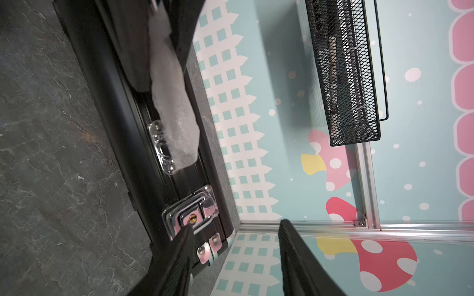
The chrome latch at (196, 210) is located 3.1 cm from the end effector's fingertips.
